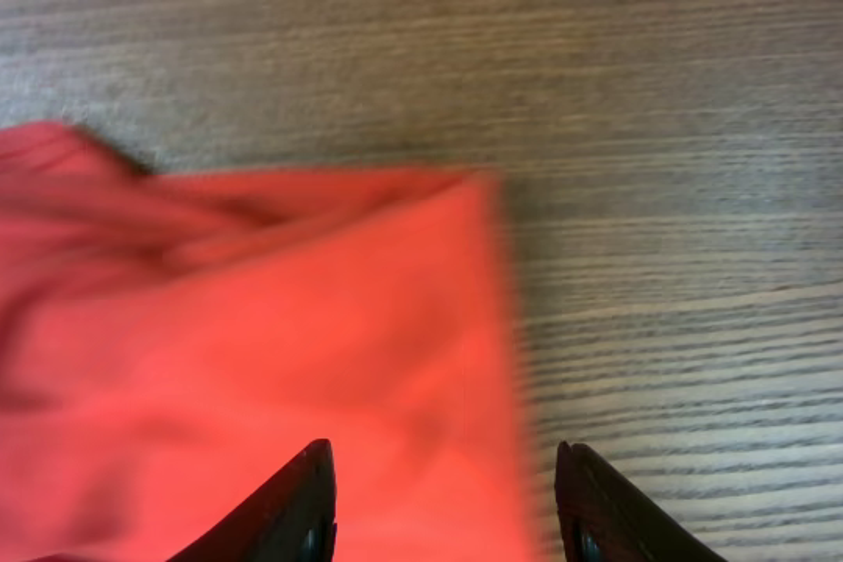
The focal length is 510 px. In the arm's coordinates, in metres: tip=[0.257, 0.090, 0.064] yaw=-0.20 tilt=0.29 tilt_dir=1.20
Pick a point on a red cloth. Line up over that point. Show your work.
Red cloth: pixel (220, 317)
Going straight down, the gripper lands at: (447, 356)
Error right in the image ~ -0.070 m
Error up in the image ~ 0.013 m
Image right, in the arm's axes = (cos(yaw), sin(yaw)) = (cos(-0.20), sin(-0.20)) = (0.980, -0.199)
Image up, in the arm's axes = (-sin(yaw), cos(yaw)) = (0.199, 0.980)
Move = error right * image right + error up * image up = -0.070 * (0.980, -0.199) + 0.013 * (0.199, 0.980) = (-0.066, 0.027) m
Goal = tip + move = (0.257, 0.090) + (-0.066, 0.027) = (0.191, 0.117) m
Length of the move = sqrt((-0.066)**2 + 0.027**2) = 0.071 m
Lined up to begin with (within 0.02 m)? 0.071 >= 0.02, so no
